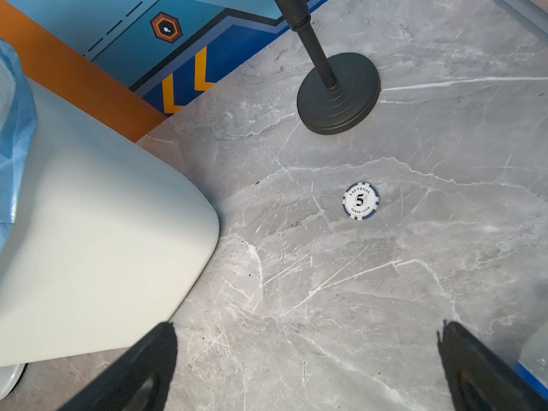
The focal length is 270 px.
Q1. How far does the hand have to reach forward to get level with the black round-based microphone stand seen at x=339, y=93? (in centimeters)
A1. 28.8 centimeters from the fingertips.

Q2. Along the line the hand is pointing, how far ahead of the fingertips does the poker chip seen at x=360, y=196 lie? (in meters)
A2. Looks like 0.194 meters.

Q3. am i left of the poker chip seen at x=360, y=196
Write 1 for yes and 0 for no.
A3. 1

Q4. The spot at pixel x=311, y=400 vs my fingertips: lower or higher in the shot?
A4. The spot at pixel x=311, y=400 is lower in the shot.

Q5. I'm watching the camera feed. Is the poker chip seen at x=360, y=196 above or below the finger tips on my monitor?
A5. In the picture, the poker chip seen at x=360, y=196 is above the finger tips.

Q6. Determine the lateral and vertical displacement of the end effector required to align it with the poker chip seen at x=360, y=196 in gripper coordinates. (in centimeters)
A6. It's 6.1 centimeters to the right and 5.8 centimeters down.

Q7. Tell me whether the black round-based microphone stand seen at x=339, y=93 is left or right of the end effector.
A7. Easy: right.

